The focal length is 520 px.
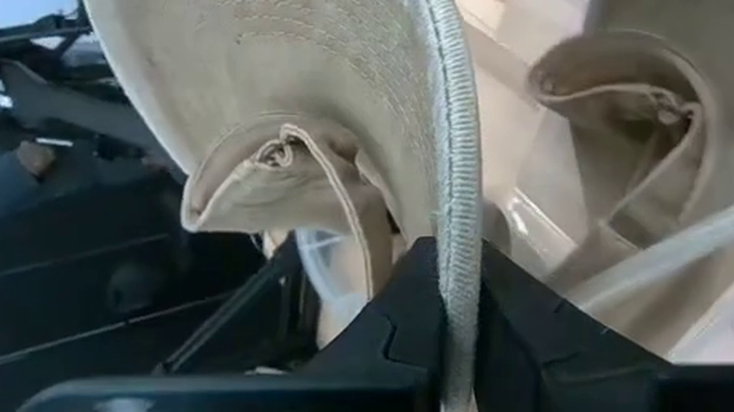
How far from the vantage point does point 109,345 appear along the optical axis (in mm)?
2762

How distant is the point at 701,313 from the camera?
0.243 meters

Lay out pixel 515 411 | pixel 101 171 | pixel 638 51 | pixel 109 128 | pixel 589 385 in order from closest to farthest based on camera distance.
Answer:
pixel 589 385 → pixel 515 411 → pixel 638 51 → pixel 109 128 → pixel 101 171

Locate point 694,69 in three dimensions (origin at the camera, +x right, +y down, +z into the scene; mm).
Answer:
(143, -59, 211)

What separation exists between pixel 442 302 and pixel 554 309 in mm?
16

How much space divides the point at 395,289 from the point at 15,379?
10.136ft

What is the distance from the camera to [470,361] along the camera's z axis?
84 millimetres

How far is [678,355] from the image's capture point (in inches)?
10.40

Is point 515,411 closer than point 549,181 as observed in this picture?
Yes

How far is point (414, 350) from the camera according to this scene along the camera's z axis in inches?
2.43

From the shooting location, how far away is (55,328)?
9.016 ft

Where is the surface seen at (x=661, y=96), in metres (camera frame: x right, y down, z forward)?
(0.131, -0.049, 0.218)

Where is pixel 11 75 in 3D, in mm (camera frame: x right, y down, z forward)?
(-369, -137, 564)

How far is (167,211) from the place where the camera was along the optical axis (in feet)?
10.589

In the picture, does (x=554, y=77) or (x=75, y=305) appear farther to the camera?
(x=75, y=305)

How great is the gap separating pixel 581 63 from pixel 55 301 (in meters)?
3.143

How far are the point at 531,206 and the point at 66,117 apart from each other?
47.8cm

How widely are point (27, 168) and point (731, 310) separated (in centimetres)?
190.1

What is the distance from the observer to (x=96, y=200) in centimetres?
318.6

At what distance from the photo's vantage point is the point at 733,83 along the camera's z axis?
7.92 inches

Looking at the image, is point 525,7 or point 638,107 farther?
point 525,7

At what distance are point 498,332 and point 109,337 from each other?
3080 mm

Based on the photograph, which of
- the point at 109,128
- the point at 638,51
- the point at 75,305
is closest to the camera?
the point at 638,51
